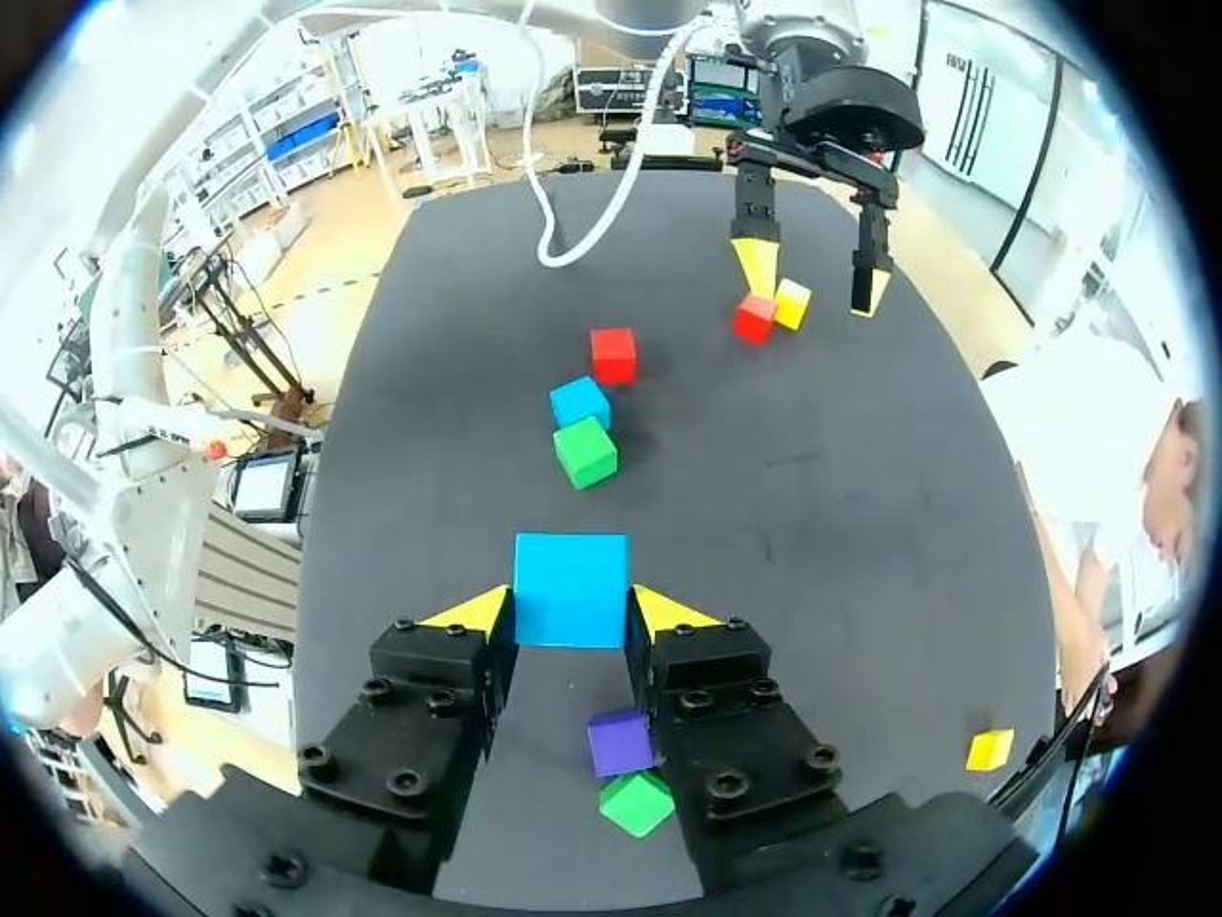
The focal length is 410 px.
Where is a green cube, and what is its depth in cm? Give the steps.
Location: (587, 453)
Endpoints: (573, 425), (600, 480)
Apparent size = √((600 − 573)² + (480 − 425)²) = 61 px
Physical size ≈ 3.9 cm
Depth = focal length × physical size / apparent size = 410 × 3.9 / 61 = 26.2 cm
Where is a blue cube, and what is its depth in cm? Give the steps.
Location: (569, 577)
Endpoints: (513, 589), (626, 592)
Apparent size = √((626 − 513)² + (592 − 589)²) = 113 px
Physical size ≈ 2.9 cm
Depth = focal length × physical size / apparent size = 410 × 2.9 / 113 = 10.5 cm
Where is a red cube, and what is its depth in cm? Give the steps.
Location: (613, 344)
Endpoints: (612, 330), (617, 383)
Apparent size = √((617 − 612)² + (383 − 330)²) = 53 px
Physical size ≈ 4.0 cm
Depth = focal length × physical size / apparent size = 410 × 4.0 / 53 = 30.9 cm
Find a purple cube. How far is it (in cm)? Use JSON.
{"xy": [621, 746], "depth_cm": 15.7}
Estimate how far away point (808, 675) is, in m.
0.190
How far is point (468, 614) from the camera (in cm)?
8.1
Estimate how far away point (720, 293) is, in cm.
35.6
